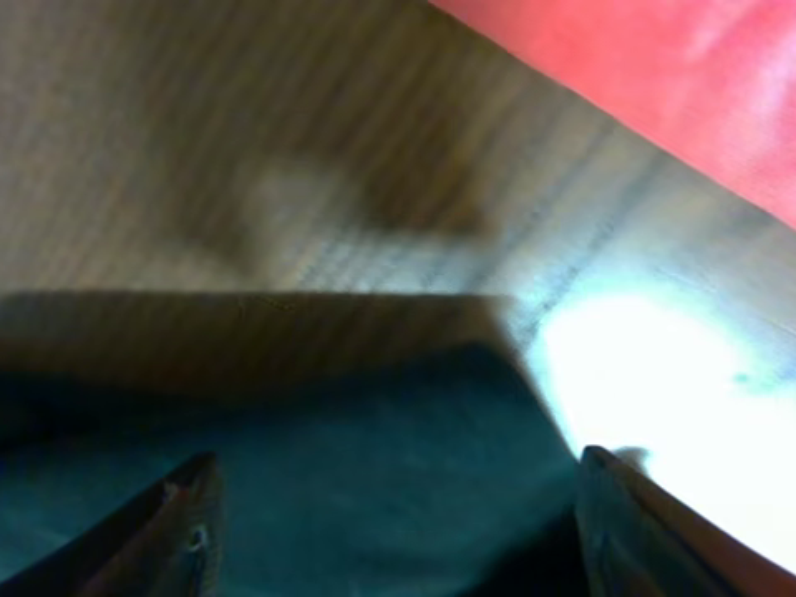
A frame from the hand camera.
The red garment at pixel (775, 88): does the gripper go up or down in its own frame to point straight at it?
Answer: up
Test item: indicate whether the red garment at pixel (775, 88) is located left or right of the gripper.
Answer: right
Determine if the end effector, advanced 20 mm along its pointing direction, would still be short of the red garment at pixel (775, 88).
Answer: Yep
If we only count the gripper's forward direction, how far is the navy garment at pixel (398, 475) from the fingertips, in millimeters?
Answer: 20
